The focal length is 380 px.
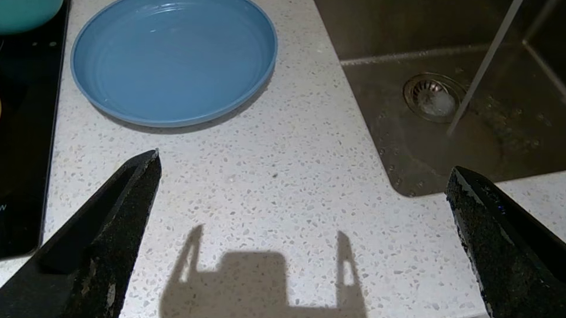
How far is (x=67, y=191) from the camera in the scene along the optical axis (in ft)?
1.03

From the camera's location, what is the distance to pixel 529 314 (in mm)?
80

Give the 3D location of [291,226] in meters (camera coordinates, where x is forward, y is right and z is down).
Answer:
(0.305, 0.007, 0.054)

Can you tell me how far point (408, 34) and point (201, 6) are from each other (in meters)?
0.43

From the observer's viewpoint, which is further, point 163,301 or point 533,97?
point 533,97

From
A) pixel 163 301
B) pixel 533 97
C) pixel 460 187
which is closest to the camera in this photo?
pixel 460 187

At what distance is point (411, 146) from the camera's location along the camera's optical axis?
662 millimetres

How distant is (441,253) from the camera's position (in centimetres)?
29.9

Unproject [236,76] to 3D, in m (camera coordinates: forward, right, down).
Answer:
(0.389, -0.047, -0.082)

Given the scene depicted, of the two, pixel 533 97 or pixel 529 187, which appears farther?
pixel 533 97

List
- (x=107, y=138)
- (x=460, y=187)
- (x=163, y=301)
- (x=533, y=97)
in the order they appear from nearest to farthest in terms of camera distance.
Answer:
1. (x=460, y=187)
2. (x=163, y=301)
3. (x=107, y=138)
4. (x=533, y=97)

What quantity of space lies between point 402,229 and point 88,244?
0.888 feet

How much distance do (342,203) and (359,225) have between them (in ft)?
0.08

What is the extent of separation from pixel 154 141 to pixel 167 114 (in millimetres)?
31

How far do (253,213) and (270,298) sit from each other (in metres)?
0.07

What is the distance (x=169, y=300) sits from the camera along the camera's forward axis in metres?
0.27

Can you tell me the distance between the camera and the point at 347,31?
2.274ft

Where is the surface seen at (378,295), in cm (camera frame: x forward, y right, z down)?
(27.8, 7.0, 10.1)

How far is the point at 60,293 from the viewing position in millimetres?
67

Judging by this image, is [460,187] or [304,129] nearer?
[460,187]

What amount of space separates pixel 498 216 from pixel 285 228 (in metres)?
0.22

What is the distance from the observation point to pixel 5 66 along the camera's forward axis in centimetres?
38.4

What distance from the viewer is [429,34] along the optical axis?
0.74 m
